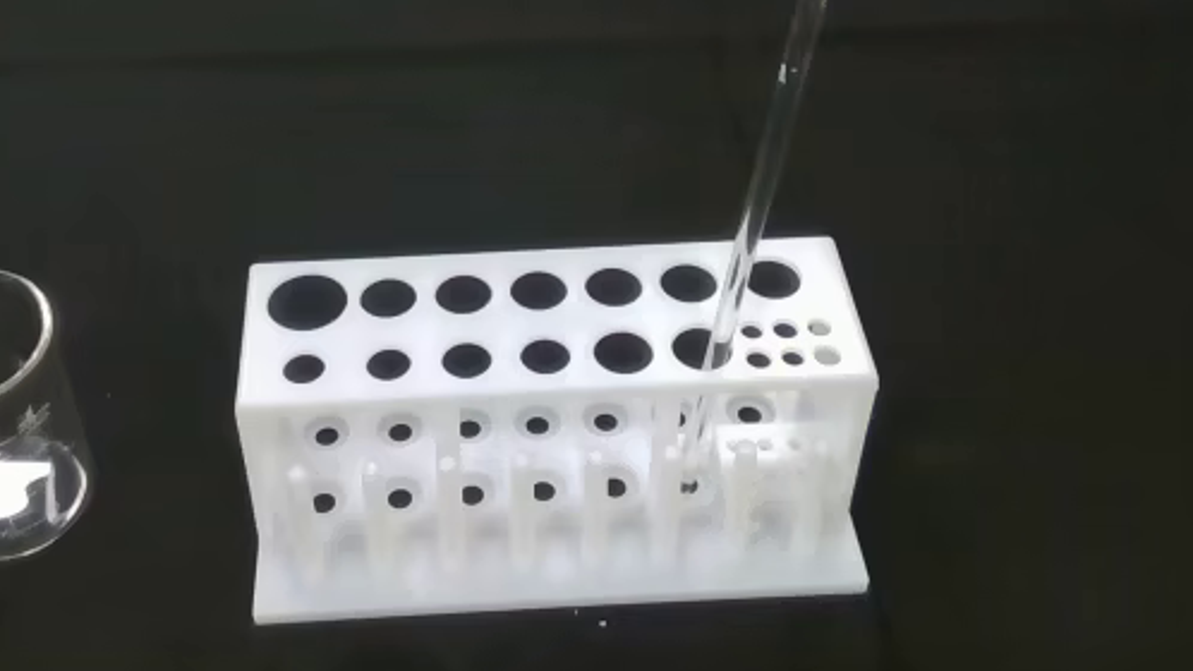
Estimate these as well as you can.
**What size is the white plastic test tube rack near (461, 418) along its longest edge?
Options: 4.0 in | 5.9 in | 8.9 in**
8.9 in

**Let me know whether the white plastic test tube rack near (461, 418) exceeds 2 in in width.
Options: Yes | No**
Yes

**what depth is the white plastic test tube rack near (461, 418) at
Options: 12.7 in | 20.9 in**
20.9 in

